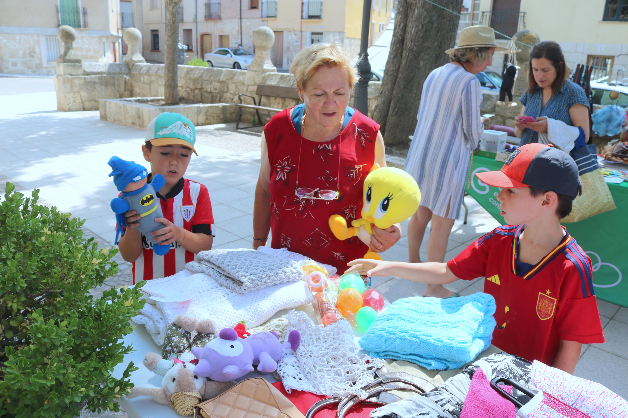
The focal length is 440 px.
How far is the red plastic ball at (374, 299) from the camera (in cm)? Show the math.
Edges: (376, 290), (376, 312)
Physical size: about 8.6 cm
Size in the image = 312 - 290 = 22 px
Distance = focal length * physical size / size in the image = 440 * 8.6 / 22 = 172.0 cm
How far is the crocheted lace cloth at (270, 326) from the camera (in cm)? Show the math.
Edges: (246, 330), (287, 330)
Physical size: about 14.3 cm
Size in the image = 287 - 246 = 41 px
Distance = focal length * physical size / size in the image = 440 * 14.3 / 41 = 153.5 cm
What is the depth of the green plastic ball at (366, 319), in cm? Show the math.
Edges: (373, 308), (359, 326)
Physical size: about 8.5 cm
Size in the image = sqrt((373 - 359)^2 + (326 - 308)^2) = 23 px
Distance = focal length * physical size / size in the image = 440 * 8.5 / 23 = 162.6 cm
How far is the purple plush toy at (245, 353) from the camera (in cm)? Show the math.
Edges: (192, 348), (298, 347)
Physical size: about 30.9 cm
Size in the image = sqrt((298 - 192)^2 + (348 - 347)^2) = 106 px
Distance = focal length * physical size / size in the image = 440 * 30.9 / 106 = 128.3 cm
